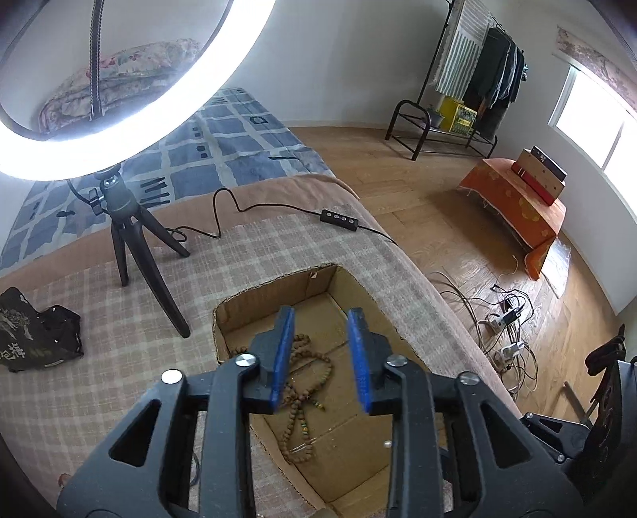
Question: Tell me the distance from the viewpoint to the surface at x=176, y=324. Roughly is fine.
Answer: 0.25 m

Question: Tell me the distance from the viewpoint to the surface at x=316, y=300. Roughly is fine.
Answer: 0.32 m

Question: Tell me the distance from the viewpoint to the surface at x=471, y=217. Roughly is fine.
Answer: 1.25 m

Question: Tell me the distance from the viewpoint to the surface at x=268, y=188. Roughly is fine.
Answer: 0.48 m

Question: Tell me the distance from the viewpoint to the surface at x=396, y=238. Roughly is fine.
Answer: 0.97 m

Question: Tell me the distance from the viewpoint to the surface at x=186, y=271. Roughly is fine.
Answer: 0.32 m

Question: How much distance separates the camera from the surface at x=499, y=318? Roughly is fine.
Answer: 0.75 m

